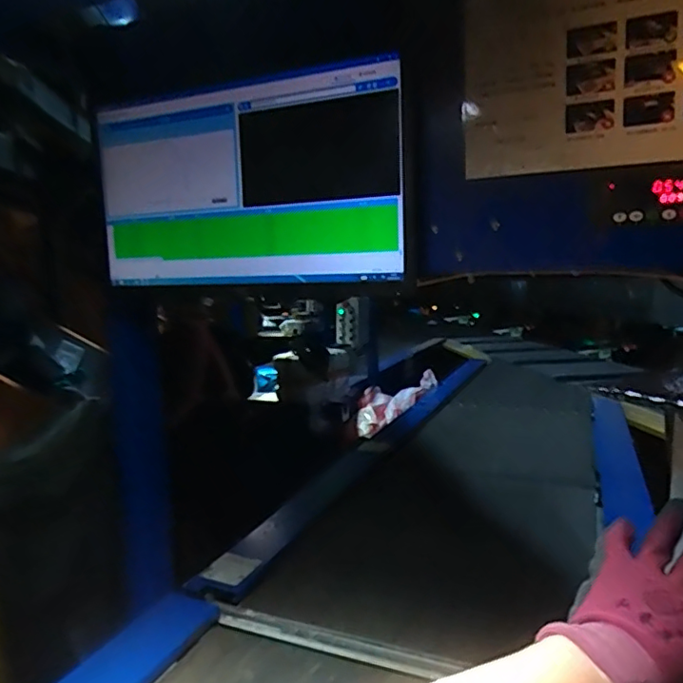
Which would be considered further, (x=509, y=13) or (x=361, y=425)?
(x=361, y=425)

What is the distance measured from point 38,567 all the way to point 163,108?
3.761ft

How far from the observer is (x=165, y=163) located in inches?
31.85

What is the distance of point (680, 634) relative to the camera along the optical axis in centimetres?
36.5

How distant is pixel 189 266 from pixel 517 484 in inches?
46.12

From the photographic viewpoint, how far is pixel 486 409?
2.353m

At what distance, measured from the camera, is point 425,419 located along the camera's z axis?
218.4 cm

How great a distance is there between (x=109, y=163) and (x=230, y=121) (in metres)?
0.230

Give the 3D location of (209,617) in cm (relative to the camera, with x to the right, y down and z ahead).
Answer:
(-22.6, 47.4, 96.4)

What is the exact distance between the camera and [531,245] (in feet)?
2.155

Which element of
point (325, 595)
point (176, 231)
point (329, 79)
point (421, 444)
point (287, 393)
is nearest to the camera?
point (329, 79)

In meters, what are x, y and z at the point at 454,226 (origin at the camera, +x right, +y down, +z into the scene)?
(0.138, -0.141, 0.691)

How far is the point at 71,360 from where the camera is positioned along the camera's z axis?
2.659 m

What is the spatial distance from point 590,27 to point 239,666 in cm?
98.3

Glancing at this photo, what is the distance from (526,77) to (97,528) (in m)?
1.359

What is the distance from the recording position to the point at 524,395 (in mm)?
2532

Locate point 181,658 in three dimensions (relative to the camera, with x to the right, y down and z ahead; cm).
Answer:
(-24.9, 49.3, 87.4)

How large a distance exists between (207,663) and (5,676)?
2.642 ft

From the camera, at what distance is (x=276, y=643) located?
0.918m

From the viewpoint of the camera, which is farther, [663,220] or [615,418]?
[615,418]

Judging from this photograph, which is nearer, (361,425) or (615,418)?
(615,418)

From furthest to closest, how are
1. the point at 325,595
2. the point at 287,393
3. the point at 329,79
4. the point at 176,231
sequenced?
the point at 287,393, the point at 325,595, the point at 176,231, the point at 329,79

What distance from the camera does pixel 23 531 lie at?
4.295 ft
